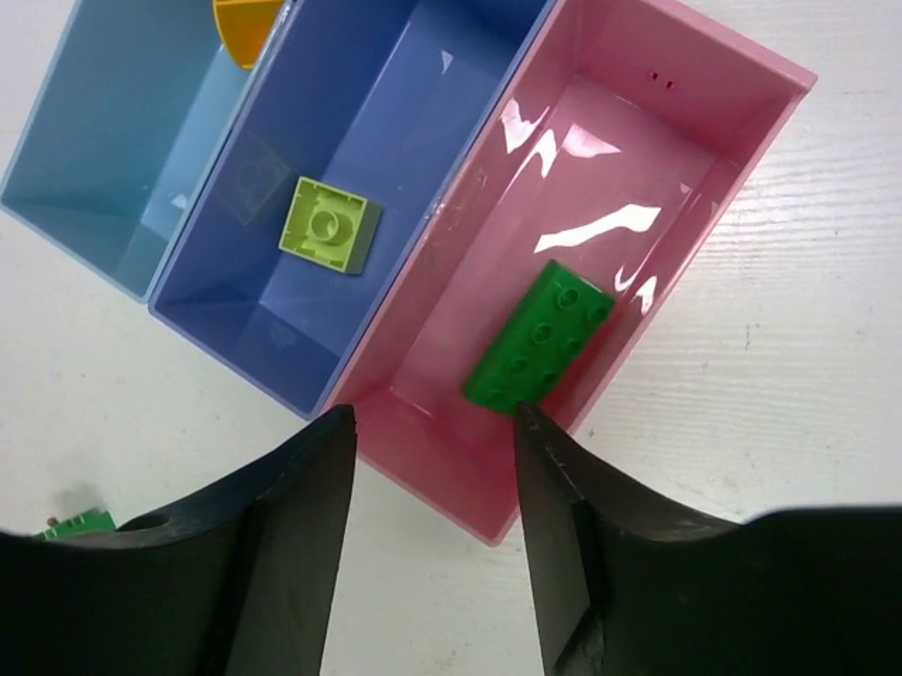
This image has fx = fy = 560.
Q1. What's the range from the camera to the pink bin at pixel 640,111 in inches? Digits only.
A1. 8.7

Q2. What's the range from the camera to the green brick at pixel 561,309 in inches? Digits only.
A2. 8.2

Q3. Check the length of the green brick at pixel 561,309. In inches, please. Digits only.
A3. 2.4

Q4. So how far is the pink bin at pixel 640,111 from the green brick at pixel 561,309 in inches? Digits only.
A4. 3.5

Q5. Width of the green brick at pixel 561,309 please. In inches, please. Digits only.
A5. 1.1

